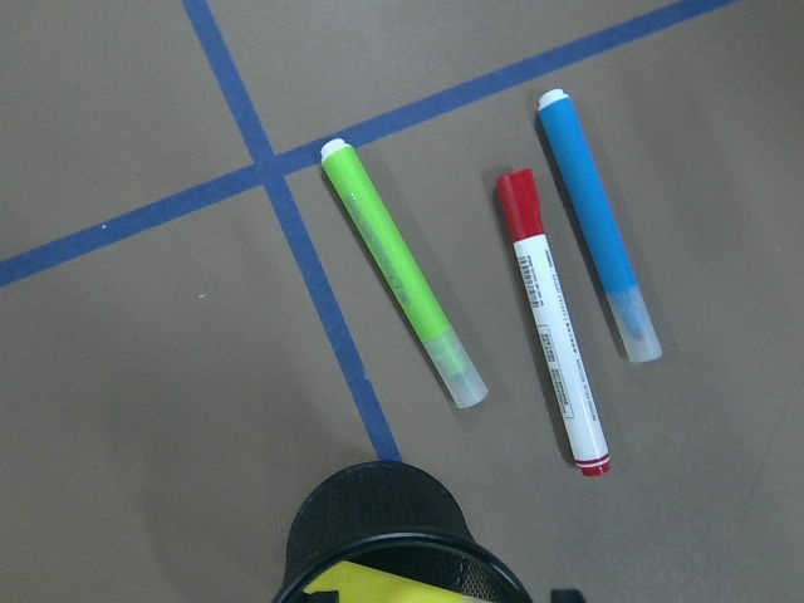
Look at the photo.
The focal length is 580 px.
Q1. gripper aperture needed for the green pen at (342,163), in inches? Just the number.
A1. 0.6

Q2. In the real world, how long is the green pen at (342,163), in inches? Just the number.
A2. 5.2

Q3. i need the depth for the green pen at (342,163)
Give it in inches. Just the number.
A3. 10.0

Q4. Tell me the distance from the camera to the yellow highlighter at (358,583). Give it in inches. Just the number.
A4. 8.3

